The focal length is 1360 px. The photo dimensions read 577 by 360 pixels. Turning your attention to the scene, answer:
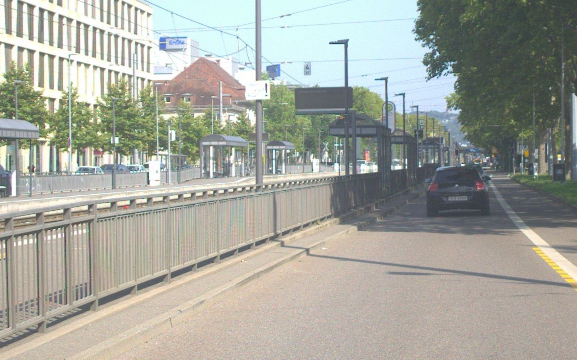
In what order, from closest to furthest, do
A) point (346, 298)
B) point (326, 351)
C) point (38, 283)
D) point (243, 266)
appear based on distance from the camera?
1. point (38, 283)
2. point (326, 351)
3. point (346, 298)
4. point (243, 266)

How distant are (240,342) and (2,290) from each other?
8.98 feet

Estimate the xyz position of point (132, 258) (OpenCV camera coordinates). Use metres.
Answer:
(-1.47, 0.74, 12.86)

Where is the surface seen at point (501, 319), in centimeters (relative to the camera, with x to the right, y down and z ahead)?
(213, 139, 1366)

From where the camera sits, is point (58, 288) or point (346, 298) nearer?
point (58, 288)

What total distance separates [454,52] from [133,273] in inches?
1990

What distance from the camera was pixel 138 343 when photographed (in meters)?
10.6

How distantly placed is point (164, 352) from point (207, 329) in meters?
1.55

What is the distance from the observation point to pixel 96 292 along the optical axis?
11665mm

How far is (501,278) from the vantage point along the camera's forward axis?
18397 mm

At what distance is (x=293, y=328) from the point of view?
12724 mm

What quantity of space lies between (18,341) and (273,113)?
12.8 meters

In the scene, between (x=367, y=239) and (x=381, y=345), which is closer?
(x=381, y=345)

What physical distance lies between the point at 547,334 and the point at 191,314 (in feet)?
10.8

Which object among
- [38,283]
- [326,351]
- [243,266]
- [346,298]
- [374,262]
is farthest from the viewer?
[374,262]

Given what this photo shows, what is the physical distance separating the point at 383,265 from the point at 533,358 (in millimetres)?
9608

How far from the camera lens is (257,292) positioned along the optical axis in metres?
15.8

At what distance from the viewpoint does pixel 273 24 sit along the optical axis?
22248 millimetres

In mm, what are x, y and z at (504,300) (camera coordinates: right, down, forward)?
(2454, 1369, 15500)

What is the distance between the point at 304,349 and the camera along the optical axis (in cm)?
1127

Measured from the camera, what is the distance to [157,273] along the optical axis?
13776mm

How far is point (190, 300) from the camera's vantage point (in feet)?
45.2

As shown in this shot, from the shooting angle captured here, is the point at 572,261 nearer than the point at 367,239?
Yes
